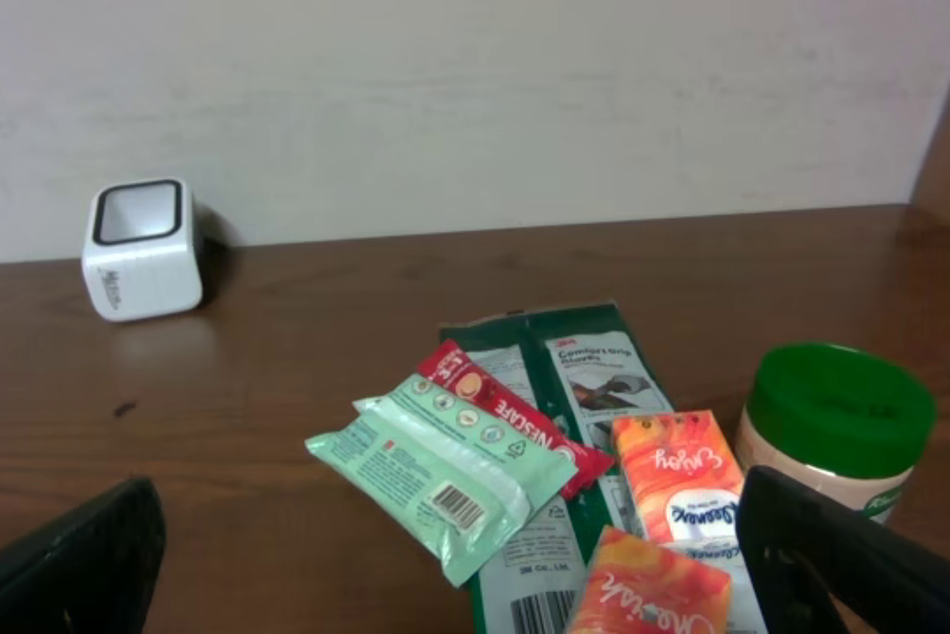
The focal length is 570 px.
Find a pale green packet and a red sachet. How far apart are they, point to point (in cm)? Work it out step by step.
Pale green packet: at (451, 469), depth ≈ 29.3 cm
Red sachet: at (447, 368), depth ≈ 38.2 cm
Offset across the image ≈ 4.3 cm
Depth offset = 38.2 - 29.3 = 8.9 cm
Distance = √(offset across the image² + depth offset²) = √(4.3² + 8.9²) = 9.9 cm
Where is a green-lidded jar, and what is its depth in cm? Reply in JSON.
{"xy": [838, 414], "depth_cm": 24.0}
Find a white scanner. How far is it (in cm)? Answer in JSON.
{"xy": [141, 235], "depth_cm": 48.6}
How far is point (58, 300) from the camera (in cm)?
53.3
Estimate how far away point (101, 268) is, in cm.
46.6
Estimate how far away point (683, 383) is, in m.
0.384
